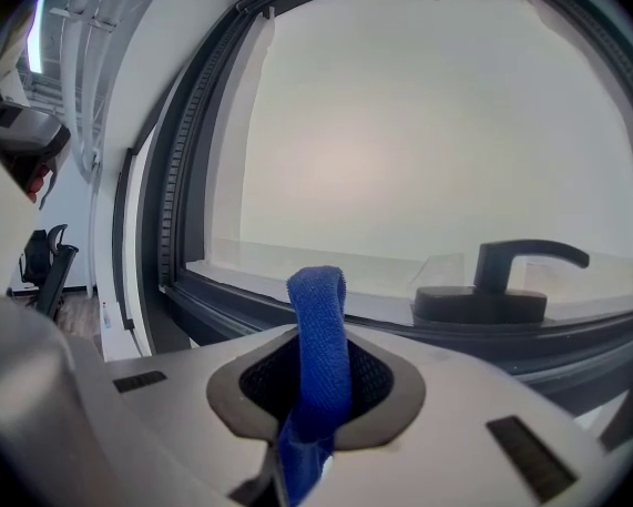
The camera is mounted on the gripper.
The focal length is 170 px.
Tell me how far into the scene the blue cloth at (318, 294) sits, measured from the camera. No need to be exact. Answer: ~87 millimetres
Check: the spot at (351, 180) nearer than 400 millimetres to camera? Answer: Yep
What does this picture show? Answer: A wide-angle view shows a strip of blue fabric over an opening in a pale surface, in front of a dark-framed window with a black handle, with part of a room visible at the left.
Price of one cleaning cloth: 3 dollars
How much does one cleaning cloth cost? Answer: 3 dollars
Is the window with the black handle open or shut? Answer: The window looks shut.
